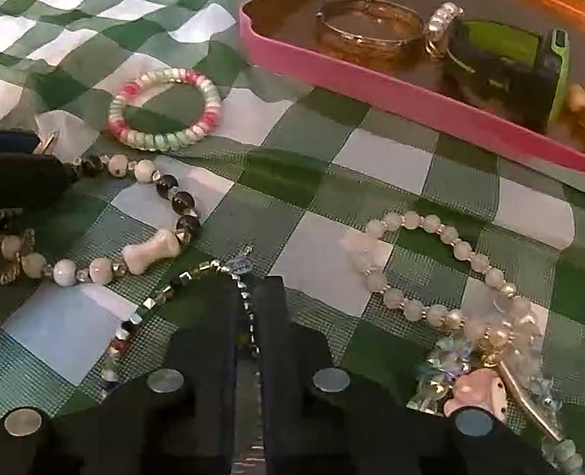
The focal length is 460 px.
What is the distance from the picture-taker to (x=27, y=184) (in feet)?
0.435

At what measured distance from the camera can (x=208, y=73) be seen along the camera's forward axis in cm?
20.1

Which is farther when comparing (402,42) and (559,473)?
(402,42)

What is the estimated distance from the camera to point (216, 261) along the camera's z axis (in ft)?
0.474

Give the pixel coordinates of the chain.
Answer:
(166, 289)

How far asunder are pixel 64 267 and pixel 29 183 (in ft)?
0.101

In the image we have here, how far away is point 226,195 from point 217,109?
0.148 feet

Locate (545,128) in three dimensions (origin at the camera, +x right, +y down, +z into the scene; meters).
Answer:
(0.126, -0.049, 0.198)

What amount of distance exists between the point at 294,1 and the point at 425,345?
217 millimetres

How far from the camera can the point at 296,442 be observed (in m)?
0.073

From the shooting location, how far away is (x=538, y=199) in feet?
0.532

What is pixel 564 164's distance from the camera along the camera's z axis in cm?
17.2

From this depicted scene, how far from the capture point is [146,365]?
122 millimetres

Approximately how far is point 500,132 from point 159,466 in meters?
0.175

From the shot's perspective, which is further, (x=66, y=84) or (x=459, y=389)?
(x=66, y=84)

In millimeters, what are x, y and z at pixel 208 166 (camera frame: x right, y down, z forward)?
(-31, -26, 167)

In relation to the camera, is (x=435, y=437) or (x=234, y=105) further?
(x=234, y=105)

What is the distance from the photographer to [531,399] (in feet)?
0.393
